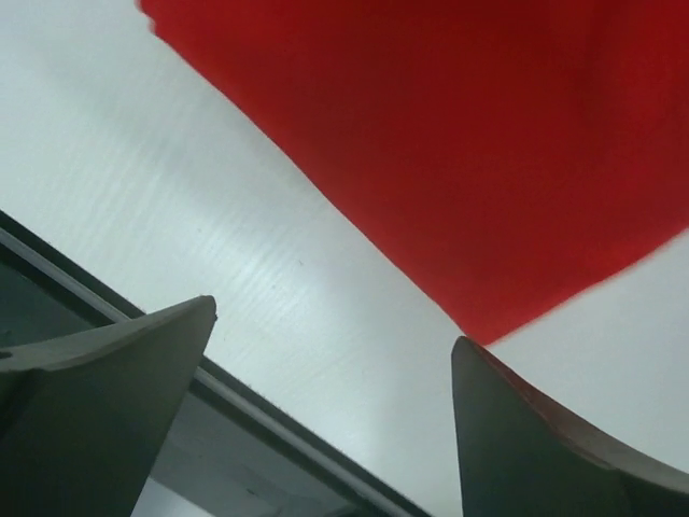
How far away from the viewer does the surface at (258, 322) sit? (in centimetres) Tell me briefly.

The surface at (258, 322) is at a depth of 24.9 cm.

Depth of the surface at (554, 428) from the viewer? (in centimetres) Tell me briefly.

Looking through the camera, the surface at (554, 428) is about 8.0 cm away.

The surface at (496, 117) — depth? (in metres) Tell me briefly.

From the viewpoint of this photo, the surface at (496, 117) is 0.162 m away.

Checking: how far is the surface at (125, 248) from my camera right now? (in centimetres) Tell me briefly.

From the lens, the surface at (125, 248) is about 22.5 cm away.

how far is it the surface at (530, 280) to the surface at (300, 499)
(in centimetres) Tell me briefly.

Between the surface at (530, 280) and the surface at (300, 499), the distance is 27.8 cm.

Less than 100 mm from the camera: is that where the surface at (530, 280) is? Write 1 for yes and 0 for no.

0

